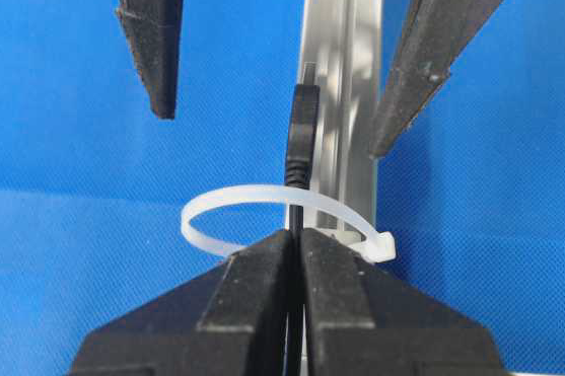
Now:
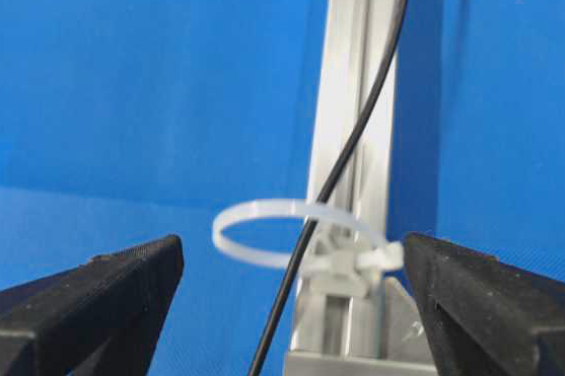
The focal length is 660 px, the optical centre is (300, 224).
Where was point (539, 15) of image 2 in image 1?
out of view
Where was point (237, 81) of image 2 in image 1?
[211, 66]
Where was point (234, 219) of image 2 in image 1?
[203, 208]
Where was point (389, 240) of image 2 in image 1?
[378, 230]
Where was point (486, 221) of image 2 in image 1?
[485, 206]
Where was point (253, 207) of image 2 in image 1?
[222, 193]
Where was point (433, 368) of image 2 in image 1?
hidden
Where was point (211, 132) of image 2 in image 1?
[183, 121]
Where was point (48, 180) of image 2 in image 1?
[6, 180]
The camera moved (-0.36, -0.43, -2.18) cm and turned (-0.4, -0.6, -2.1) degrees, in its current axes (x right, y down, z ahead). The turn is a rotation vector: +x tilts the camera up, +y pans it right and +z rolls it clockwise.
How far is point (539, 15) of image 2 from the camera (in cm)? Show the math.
Match in image 1: out of view, so can't triangulate
Depth by eye ≈ 30.2 cm
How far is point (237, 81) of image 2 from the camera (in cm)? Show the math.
Match in image 1: (211, 66)
Lens distortion: small
Without the rotation = (211, 66) rotated by (0.4, 0.6, 2.1) degrees = (224, 58)
Shift in y = 58 - 81 = -23 px
Pixels from centre = 58 - 224 = -166 px
Depth = (focal length × move down - pixels from centre × move ahead) / shift = (660 × (-0.43) - (-166) × (-2.18)) / (-23) = (-283.8 - 361.88) / (-23) = -645.68 / (-23) = 28.1 cm
